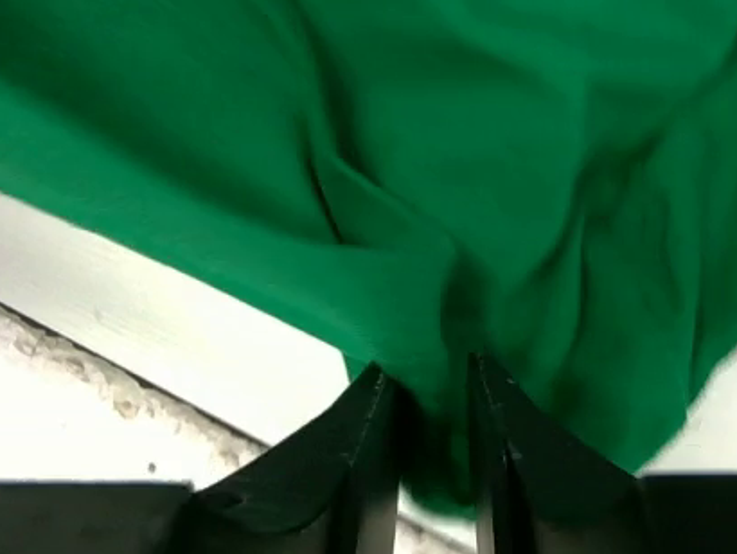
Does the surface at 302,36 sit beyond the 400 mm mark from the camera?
No.
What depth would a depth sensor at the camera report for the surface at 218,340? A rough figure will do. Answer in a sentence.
Looking through the camera, the surface at 218,340 is about 267 mm away.
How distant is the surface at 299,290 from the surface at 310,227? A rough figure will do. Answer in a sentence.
The real-world distance between the surface at 310,227 and the surface at 299,290 is approximately 22 mm.
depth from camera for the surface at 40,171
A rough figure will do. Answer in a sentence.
Seen from the camera, the surface at 40,171 lies at a depth of 185 mm.
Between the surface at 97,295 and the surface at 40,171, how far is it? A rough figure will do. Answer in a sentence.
Taking depth into account, the surface at 40,171 and the surface at 97,295 are 98 mm apart.
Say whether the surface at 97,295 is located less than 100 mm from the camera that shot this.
No.
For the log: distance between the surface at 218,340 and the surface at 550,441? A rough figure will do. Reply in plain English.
Straight-line distance, the surface at 218,340 to the surface at 550,441: 191 mm.
